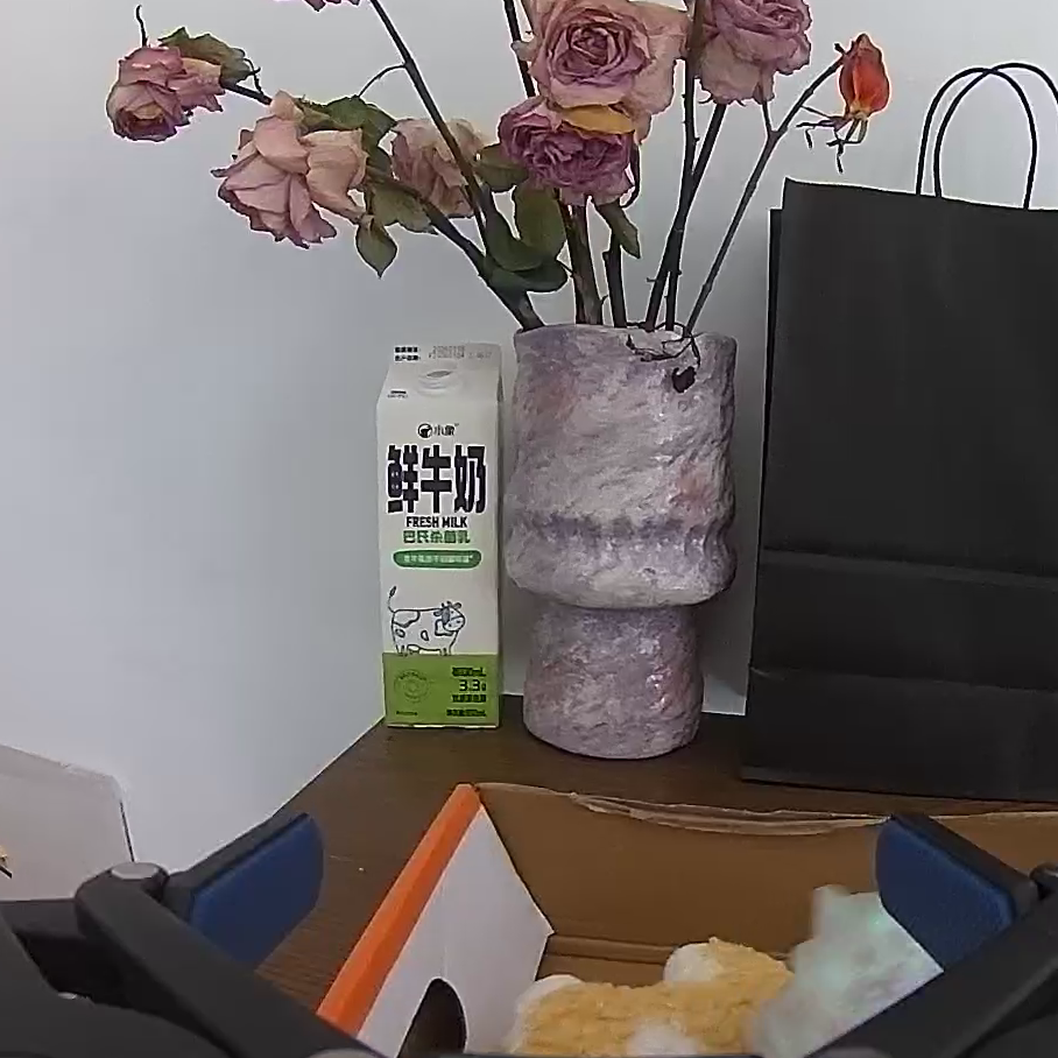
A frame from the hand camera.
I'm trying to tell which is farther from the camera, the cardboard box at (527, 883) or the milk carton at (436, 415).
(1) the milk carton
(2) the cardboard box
1

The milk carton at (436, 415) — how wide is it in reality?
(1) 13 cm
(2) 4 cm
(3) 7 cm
3

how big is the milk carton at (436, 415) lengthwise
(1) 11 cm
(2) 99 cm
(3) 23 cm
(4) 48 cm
3

